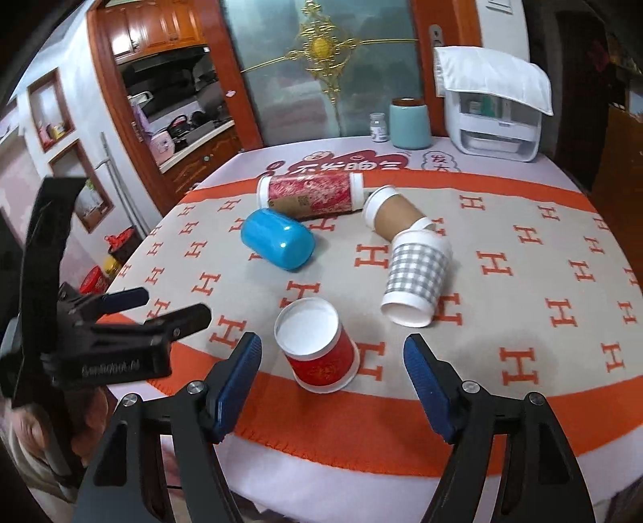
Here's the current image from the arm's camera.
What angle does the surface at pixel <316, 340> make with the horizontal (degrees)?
2°
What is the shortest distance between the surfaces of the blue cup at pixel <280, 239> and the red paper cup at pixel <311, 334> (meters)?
0.113 m
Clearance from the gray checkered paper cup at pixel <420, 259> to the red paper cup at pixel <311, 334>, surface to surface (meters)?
0.047 m
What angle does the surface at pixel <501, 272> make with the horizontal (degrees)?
0°
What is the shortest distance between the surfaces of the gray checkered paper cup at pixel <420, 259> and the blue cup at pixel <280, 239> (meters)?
0.114 m
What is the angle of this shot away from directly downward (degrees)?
46°
